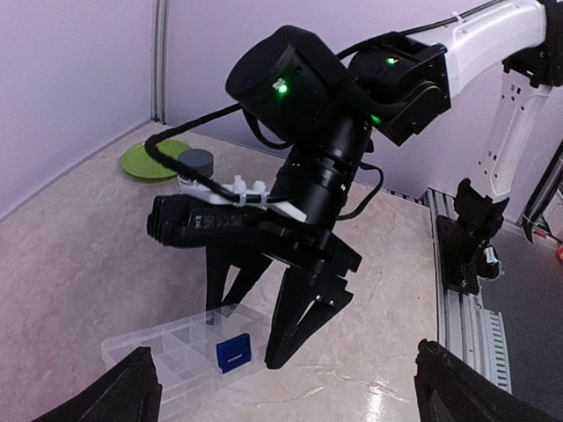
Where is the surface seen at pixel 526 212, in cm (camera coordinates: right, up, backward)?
(61.4, -0.2, -61.5)

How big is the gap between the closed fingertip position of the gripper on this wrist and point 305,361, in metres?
0.261

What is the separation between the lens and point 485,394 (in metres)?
0.056

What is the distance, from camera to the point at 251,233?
0.721 ft

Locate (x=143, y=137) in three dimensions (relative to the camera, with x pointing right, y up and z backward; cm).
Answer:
(-32.5, 17.3, -66.8)

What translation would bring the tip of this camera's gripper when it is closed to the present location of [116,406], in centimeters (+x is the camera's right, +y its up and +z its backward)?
(-4.7, -0.3, 2.8)

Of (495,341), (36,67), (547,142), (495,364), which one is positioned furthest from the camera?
(547,142)

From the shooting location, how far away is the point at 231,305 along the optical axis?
25.0cm

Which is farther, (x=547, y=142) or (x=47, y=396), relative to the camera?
(x=547, y=142)

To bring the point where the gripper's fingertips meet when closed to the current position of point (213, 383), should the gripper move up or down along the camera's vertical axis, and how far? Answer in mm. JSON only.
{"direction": "down", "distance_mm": 49}

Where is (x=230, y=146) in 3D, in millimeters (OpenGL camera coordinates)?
(-117, 148, -689)

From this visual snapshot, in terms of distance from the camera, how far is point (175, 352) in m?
0.166

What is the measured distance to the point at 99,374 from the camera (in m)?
0.261

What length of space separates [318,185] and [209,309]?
131 millimetres

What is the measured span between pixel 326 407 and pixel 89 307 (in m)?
0.302

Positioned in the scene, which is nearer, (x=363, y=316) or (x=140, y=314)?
(x=140, y=314)

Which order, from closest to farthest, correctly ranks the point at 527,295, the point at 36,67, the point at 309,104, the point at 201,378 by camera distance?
the point at 201,378 < the point at 309,104 < the point at 36,67 < the point at 527,295

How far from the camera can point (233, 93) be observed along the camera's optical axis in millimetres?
196

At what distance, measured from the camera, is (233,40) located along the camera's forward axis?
0.638 m

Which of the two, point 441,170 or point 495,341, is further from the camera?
point 441,170

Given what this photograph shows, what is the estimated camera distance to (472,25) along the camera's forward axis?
0.200 meters

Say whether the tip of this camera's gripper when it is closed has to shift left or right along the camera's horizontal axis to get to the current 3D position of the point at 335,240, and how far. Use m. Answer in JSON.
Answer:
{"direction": "right", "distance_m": 0.033}

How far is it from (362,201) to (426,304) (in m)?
0.235

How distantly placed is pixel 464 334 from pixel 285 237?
0.353 metres

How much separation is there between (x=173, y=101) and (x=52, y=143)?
1.210ft

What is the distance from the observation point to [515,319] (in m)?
0.397

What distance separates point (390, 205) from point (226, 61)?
49.6 cm
